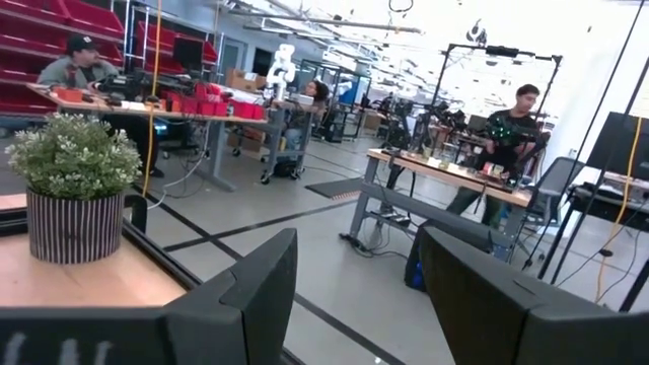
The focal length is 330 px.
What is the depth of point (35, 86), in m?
2.181
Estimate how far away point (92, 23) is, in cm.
332.7
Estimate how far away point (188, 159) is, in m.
3.684
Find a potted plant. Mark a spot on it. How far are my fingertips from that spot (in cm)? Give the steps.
Where the fingertips would meet: at (357, 239), depth ≈ 10.9 cm
Potted plant: at (77, 162), depth ≈ 47.2 cm
Forward = object depth - fingertip depth = 47.2 - 10.9 = 36.3 cm
Right of the fingertips ≈ -37.4 cm
Down from the fingertips ≈ -4.9 cm
Distance = √(forward² + right² + down²) = √(36.3² + (-37.4)² + (-4.9)²) = 52.3 cm
